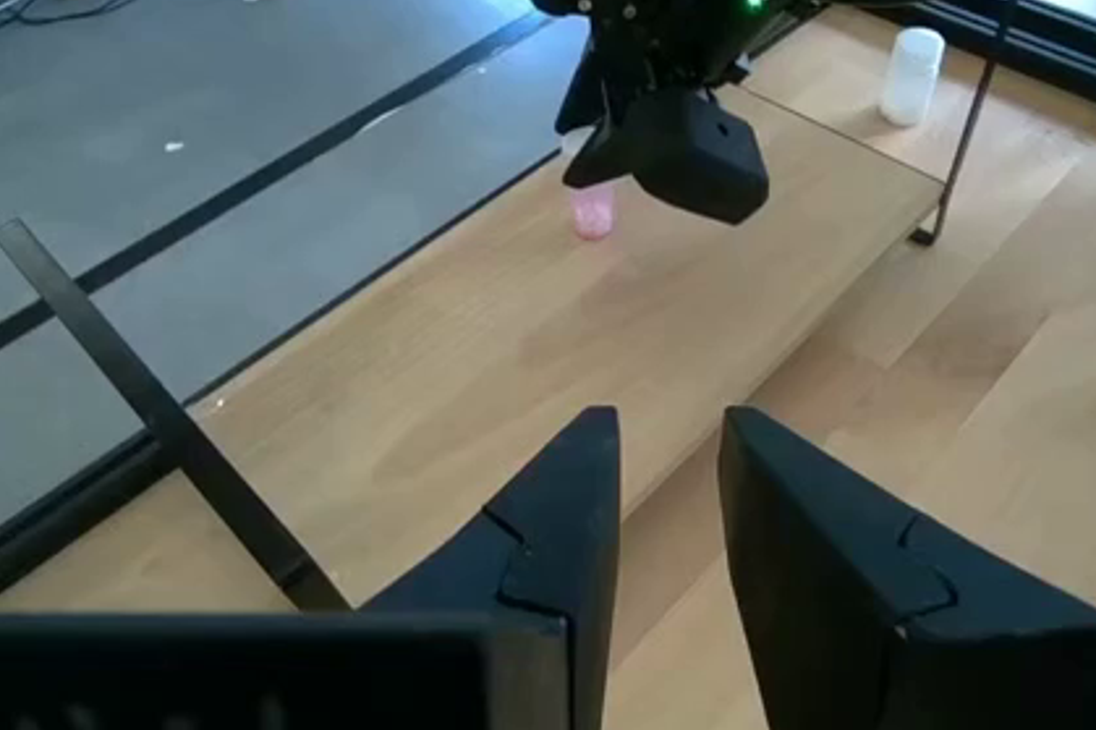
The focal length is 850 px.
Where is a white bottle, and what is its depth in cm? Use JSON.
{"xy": [922, 45], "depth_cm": 58.0}
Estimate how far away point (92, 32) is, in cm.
252.7
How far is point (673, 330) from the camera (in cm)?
44.0
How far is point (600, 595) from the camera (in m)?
0.08
